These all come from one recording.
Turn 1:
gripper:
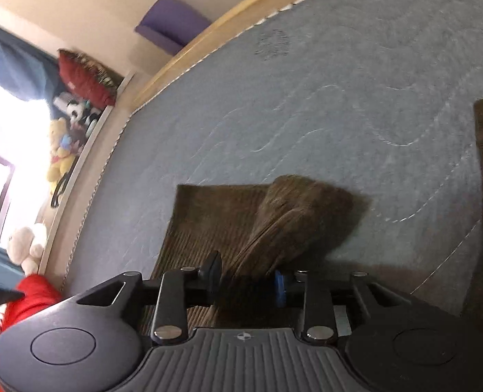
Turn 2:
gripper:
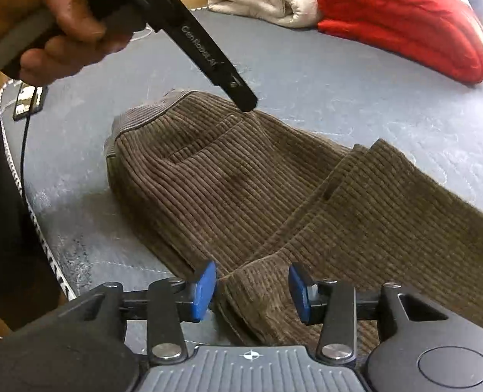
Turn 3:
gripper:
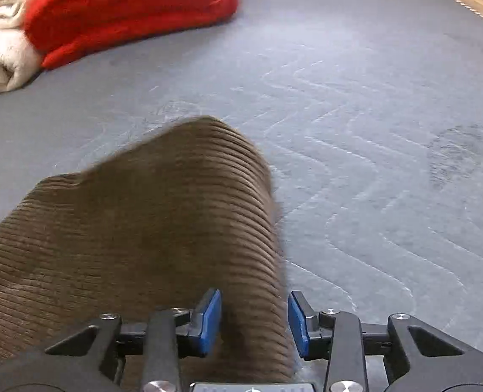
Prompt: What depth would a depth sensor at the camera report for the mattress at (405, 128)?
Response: About 15.2 inches

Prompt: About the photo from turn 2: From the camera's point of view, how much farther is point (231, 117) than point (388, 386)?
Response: About 11.1 inches

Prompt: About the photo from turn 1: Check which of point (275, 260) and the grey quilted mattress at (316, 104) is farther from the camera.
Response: The grey quilted mattress at (316, 104)

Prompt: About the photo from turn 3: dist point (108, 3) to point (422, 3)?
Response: About 35.5 inches

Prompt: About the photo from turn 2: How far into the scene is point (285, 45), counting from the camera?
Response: About 28.2 inches

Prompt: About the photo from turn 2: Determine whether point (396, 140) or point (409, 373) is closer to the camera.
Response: Point (409, 373)

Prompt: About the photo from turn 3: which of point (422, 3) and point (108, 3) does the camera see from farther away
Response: Point (422, 3)

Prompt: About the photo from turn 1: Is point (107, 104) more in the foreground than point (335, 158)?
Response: No

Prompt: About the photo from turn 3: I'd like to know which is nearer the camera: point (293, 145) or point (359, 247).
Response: Point (359, 247)

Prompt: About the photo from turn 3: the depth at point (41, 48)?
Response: About 27.4 inches

